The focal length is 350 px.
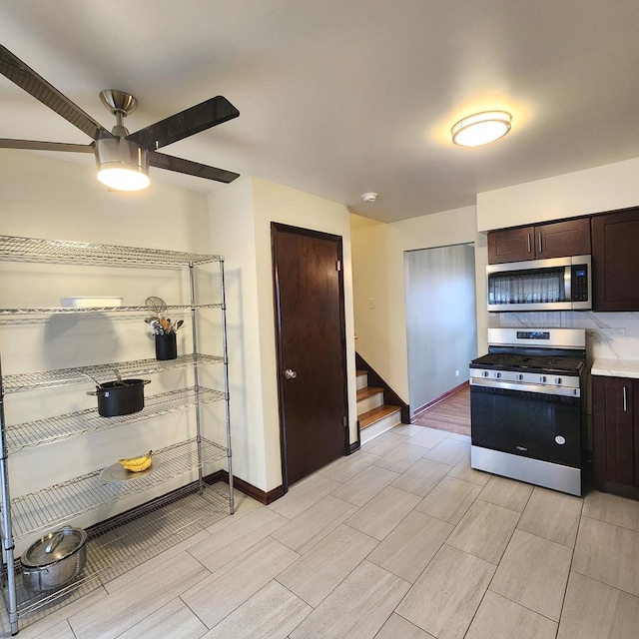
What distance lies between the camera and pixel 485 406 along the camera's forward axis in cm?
292

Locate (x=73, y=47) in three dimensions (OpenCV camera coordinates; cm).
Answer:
(-88, -98, 126)

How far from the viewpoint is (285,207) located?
2840mm

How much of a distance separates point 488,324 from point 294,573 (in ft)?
9.15

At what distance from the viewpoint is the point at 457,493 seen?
8.80ft

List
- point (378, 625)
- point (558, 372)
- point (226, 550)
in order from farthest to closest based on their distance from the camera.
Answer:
point (558, 372) → point (226, 550) → point (378, 625)

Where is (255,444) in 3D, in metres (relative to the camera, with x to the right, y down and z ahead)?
(-0.50, 0.98, 2.72)

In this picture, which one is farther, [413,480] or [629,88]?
[413,480]

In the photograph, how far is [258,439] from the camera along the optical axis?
2.70 meters

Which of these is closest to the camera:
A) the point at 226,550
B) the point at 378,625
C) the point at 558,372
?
the point at 378,625

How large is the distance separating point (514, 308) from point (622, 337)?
0.82m

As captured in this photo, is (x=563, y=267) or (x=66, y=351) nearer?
(x=66, y=351)

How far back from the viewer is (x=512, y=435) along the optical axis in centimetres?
279

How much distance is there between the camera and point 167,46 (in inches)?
50.5

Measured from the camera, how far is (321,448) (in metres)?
3.18

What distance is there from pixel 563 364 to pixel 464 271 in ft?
10.9

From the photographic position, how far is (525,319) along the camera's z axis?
128 inches

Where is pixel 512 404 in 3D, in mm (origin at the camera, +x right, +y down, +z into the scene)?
(1530, 676, 2771)

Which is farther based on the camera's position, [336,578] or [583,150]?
[583,150]

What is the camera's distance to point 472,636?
60.9 inches

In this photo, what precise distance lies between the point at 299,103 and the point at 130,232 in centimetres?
159

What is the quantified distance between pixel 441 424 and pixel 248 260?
302 centimetres

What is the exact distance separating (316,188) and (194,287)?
1307 mm
